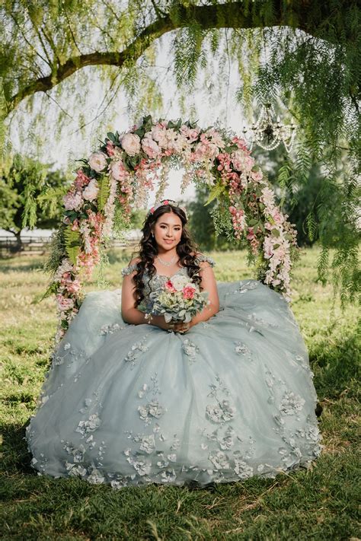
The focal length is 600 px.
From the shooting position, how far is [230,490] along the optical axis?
3.91m

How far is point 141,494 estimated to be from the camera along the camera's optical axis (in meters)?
3.80

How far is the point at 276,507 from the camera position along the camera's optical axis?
369 centimetres

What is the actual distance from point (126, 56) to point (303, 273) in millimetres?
9225

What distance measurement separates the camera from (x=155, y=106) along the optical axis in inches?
220

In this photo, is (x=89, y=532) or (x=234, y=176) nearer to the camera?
(x=89, y=532)

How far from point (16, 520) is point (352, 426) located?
2.94 meters

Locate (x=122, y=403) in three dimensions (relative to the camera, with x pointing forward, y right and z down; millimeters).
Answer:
(4047, -385, 893)

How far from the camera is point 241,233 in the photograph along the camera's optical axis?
535 centimetres

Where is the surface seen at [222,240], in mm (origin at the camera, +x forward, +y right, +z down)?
(25344, 1741, -1246)

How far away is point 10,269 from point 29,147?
1320 centimetres

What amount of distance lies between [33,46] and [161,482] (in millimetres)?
3999

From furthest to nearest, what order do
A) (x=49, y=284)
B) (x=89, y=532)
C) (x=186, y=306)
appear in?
1. (x=49, y=284)
2. (x=186, y=306)
3. (x=89, y=532)

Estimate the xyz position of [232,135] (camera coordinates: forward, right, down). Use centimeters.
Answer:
(518, 45, -116)

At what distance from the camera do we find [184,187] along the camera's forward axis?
5004mm

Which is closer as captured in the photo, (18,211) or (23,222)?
(23,222)

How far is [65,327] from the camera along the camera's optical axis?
504 centimetres

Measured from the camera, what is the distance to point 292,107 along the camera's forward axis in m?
5.04

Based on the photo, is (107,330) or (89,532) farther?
(107,330)

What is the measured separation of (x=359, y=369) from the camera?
6543 mm

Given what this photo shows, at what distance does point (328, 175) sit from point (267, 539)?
2.76 m

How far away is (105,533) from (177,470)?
711mm

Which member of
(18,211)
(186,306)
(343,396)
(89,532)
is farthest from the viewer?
(18,211)
